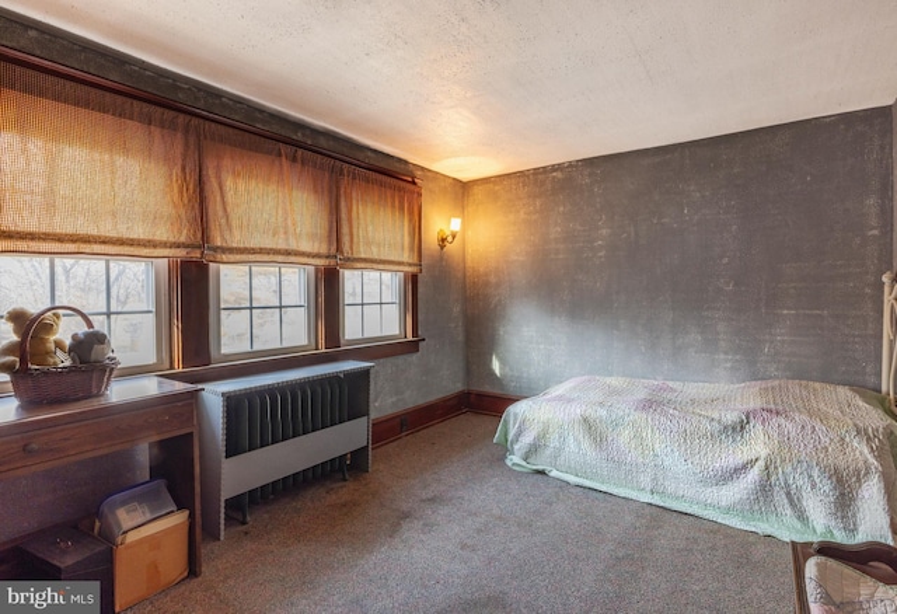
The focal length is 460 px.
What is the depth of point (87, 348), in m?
1.909
